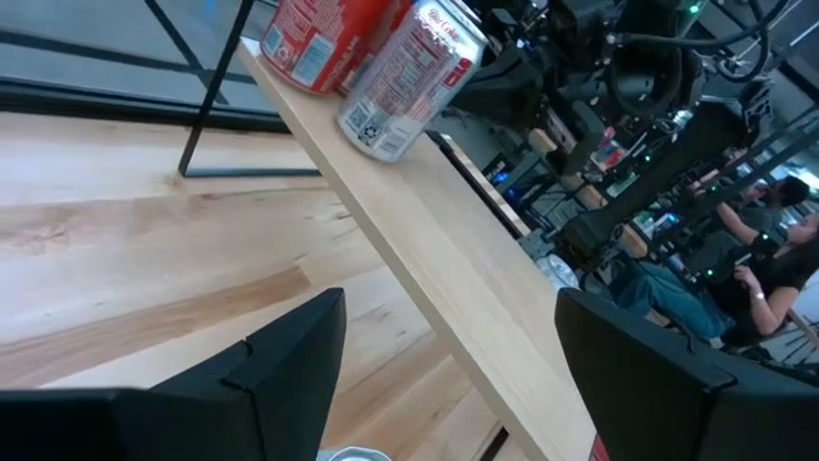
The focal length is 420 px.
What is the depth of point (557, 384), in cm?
30.4
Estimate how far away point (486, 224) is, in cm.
42.3
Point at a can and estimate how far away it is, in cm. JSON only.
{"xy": [428, 59], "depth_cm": 26.9}
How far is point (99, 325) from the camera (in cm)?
28.0
